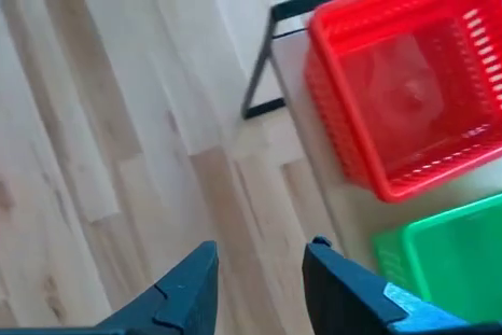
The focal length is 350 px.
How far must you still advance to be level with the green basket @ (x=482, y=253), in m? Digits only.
0.135
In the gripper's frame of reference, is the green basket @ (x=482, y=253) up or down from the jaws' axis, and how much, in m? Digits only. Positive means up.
-0.078
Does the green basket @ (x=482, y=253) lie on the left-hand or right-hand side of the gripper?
right
